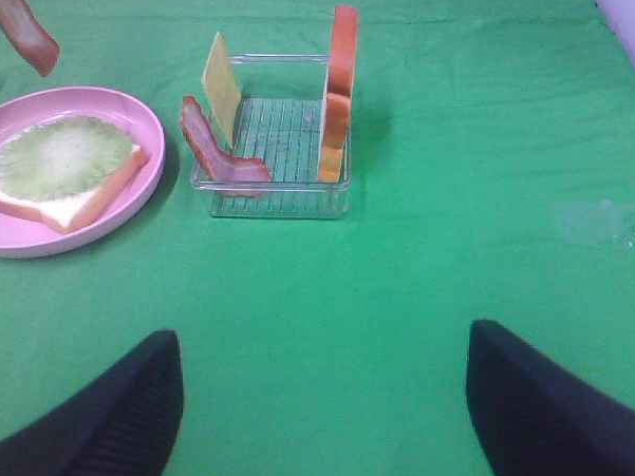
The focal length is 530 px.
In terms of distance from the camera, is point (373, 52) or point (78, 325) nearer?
point (78, 325)

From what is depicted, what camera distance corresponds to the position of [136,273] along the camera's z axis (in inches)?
17.15

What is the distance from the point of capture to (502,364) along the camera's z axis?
101mm

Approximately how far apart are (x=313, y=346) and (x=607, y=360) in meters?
0.209

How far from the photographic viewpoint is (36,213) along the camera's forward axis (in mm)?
457

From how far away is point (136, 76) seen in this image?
61.2cm

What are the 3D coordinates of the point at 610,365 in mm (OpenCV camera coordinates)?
(206, 90, 378)

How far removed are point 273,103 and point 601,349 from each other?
0.390 meters

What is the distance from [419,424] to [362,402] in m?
0.040

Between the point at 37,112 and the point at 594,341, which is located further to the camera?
the point at 37,112

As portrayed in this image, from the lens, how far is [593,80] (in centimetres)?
59.4

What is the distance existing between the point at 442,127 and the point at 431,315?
22.8 cm

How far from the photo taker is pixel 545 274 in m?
0.428

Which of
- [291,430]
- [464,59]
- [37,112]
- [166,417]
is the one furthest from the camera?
[464,59]

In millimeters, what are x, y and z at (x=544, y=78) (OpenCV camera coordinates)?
(257, -181, 598)

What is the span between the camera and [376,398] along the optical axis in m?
0.366

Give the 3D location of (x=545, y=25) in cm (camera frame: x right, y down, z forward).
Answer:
(28.8, -26.9, 66.7)

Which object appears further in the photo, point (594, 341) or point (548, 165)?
point (548, 165)

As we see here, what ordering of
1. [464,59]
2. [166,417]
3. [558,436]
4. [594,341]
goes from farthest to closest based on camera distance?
[464,59], [594,341], [166,417], [558,436]

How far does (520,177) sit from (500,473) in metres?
0.435

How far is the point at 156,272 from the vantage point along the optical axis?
0.436m

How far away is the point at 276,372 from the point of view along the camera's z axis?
1.247 ft

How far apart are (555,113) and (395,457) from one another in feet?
1.317
